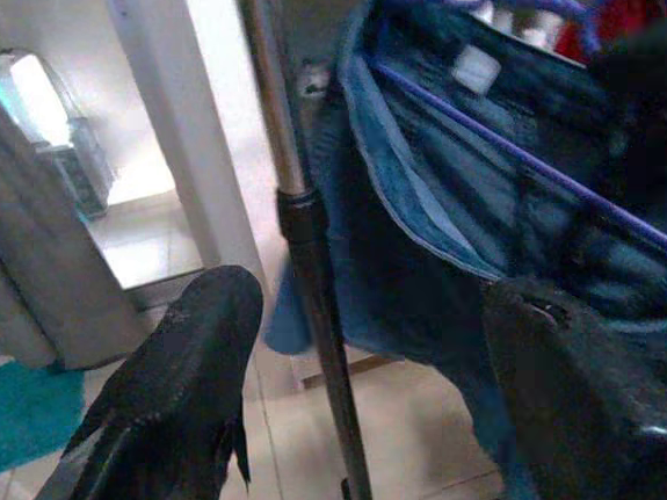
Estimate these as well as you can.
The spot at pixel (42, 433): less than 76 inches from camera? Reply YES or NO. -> YES
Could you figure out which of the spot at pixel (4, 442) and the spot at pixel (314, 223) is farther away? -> the spot at pixel (4, 442)
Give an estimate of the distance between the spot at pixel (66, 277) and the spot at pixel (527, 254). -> around 36.5 inches
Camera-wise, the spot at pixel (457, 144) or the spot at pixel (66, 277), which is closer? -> the spot at pixel (457, 144)
